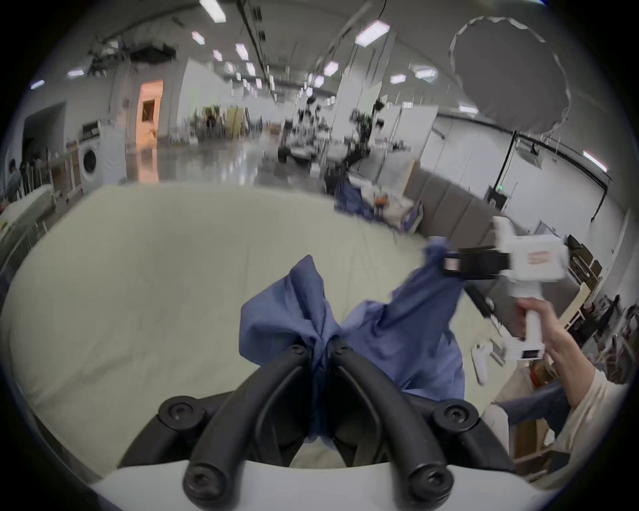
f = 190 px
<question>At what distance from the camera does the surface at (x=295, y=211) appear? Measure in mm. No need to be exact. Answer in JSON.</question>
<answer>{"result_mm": 786}</answer>
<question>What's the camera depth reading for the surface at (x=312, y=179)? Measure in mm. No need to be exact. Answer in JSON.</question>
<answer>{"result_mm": 3100}</answer>
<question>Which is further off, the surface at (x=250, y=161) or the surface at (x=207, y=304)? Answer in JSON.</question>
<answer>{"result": "surface at (x=250, y=161)"}</answer>
